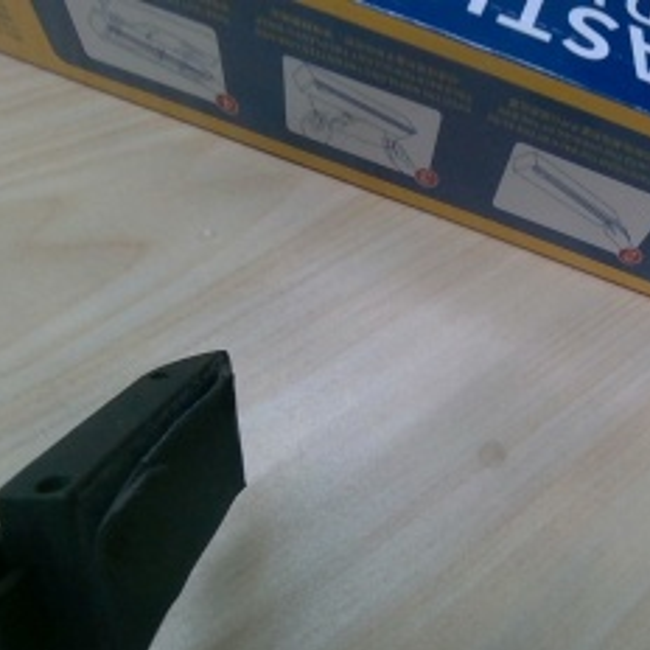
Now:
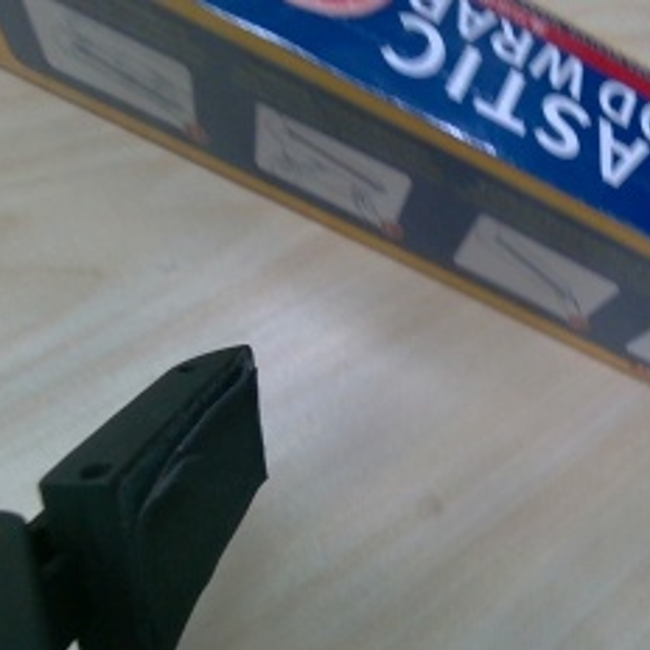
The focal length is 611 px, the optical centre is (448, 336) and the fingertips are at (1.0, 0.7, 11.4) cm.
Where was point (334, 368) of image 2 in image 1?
[379, 320]
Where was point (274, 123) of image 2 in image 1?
[301, 76]
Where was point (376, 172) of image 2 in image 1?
[405, 112]
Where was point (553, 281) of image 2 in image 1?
[598, 209]
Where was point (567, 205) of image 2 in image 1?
[602, 108]
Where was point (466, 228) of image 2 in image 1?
[503, 164]
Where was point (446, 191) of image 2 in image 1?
[478, 120]
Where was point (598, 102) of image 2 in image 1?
[625, 8]
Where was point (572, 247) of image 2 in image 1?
[614, 163]
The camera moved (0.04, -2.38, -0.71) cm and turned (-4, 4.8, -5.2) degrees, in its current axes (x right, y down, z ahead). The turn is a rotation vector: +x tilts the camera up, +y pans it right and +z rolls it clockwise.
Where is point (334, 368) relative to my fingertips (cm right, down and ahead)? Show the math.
Same point in image 1: (379, 320)
Lens distortion: small
Without the rotation = (379, 320) rotated by (4, -4.8, 5.2) degrees = (330, 268)
Parallax in y = 268 - 368 = -100 px
Pixels from centre = 268 - 336 = -68 px
Depth = (focal length * move down - pixels from centre * move ahead) / parallax = (611 * (-2.38) - (-68) * (-0.71)) / (-100) = (-1454.18 - 48.28) / (-100) = -1502.46 / (-100) = 15.0 cm
Right of the camera = (x - centre x) * depth / focal length = (334 - 448) * 15.0 / 611 = -2.8 cm
Down from the camera = (y - centre y) * depth / focal length = (368 - 336) * 15.0 / 611 = 0.8 cm
Offset = (right, down, depth) - fingertips = (-2.8, 0.8, 15.0) - (1.0, 0.7, 11.4) = (-3.8, 0.1, 3.6) cm
Would closing now pinch that exact spot? no
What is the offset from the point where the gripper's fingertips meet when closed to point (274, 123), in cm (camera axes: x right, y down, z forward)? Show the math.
Same point in image 1: (301, 76)
Lens distortion: small
Without the rotation = (301, 76) rotated by (4, -4.8, 5.2) degrees = (267, 2)
Parallax in y = 2 - 123 = -121 px
Pixels from centre = 2 - 336 = -334 px
Depth = (focal length * move down - pixels from centre * move ahead) / parallax = (611 * (-2.38) - (-334) * (-0.71)) / (-121) = (-1454.18 - 237.14) / (-121) = -1691.32 / (-121) = 14.0 cm
Right of the camera = (x - centre x) * depth / focal length = (274 - 448) * 14.0 / 611 = -4.0 cm
Down from the camera = (y - centre y) * depth / focal length = (123 - 336) * 14.0 / 611 = -4.9 cm
Offset = (right, down, depth) - fingertips = (-4.0, -4.9, 14.0) - (1.0, 0.7, 11.4) = (-5.0, -5.6, 2.6) cm
Would closing now pinch that exact spot? no
